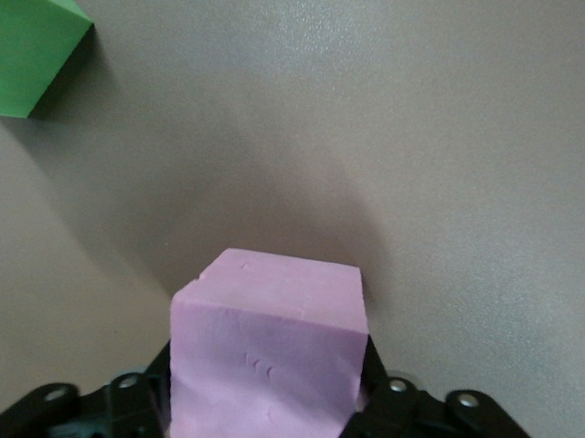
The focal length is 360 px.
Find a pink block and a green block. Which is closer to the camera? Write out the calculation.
Pink block: at (269, 328), depth ≈ 11.1 cm
Green block: at (41, 31), depth ≈ 14.4 cm
Comparison: 11.1 < 14.4
Answer: pink block
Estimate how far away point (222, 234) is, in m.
0.17
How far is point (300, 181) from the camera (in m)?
0.16
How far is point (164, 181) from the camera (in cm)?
16.9
